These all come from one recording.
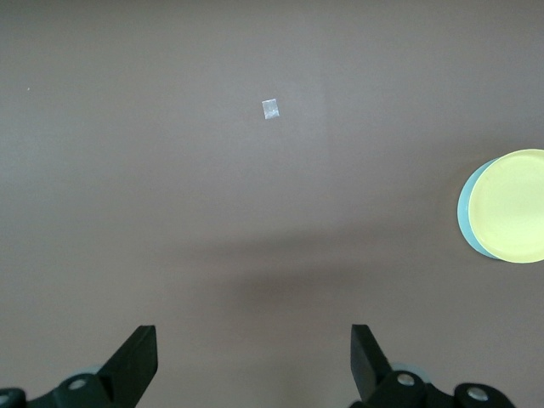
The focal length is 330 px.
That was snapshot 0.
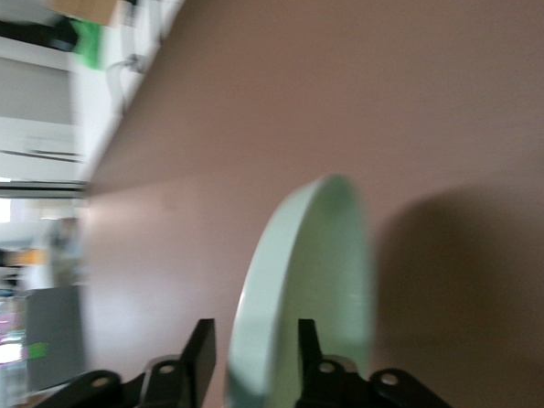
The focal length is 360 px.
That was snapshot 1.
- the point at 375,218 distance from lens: 26.1 cm
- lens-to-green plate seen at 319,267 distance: 21.8 cm
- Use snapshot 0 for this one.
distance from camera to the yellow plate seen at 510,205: 54.2 cm
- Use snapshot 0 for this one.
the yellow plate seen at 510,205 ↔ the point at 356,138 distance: 27.8 cm
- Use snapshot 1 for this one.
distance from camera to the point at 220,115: 44.2 cm
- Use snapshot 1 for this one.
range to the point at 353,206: 21.9 cm
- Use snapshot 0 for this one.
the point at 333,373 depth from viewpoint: 60.6 cm
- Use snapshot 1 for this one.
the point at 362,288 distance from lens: 23.6 cm
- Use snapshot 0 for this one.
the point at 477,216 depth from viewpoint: 54.2 cm
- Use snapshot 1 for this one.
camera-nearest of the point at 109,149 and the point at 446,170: the point at 446,170
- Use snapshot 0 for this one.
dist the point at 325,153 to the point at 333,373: 40.1 cm
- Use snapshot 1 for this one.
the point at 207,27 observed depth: 46.5 cm
